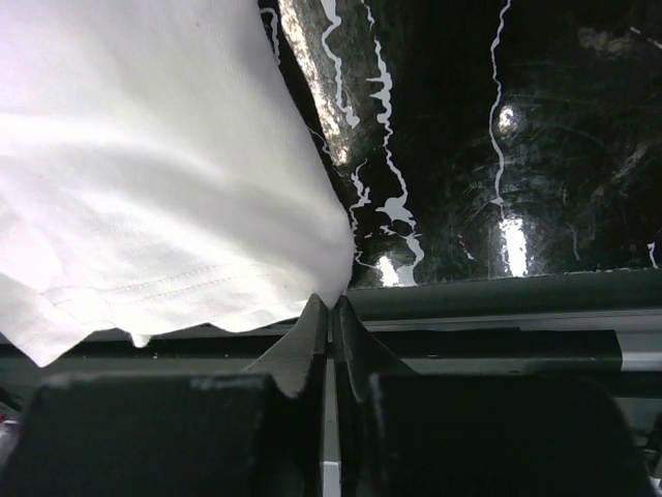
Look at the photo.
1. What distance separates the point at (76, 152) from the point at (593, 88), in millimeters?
Around 141 mm, point to point.
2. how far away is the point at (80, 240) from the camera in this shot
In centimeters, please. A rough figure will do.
It's about 14 cm away.
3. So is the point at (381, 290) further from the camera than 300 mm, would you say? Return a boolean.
false
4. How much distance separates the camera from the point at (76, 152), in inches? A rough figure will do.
Estimated at 5 in.
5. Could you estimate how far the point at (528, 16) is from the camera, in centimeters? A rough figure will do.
Its depth is about 8 cm.
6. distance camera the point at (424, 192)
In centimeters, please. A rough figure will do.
That's 12 cm.
